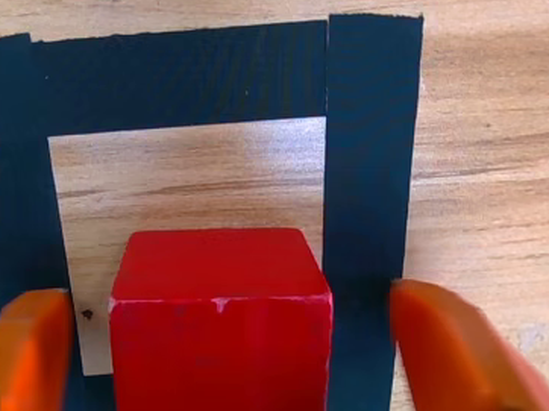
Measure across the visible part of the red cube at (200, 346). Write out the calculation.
Real size ≈ 4.0 cm
Edge pixels: (111, 350), (330, 342)
Size in the image = sqrt((330 - 111)^2 + (350 - 342)^2) = 219 px
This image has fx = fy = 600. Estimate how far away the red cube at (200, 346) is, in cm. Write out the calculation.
Distance from the camera = focal length * real size / size in the image = 600 * 4.0 / 219 = 11.0 cm
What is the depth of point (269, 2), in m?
0.123
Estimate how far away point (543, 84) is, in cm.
12.9
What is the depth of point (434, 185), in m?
0.138
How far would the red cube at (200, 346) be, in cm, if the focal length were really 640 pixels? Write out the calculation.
Distance from the camera = focal length * real size / size in the image = 640 * 4.0 / 219 = 11.7 cm
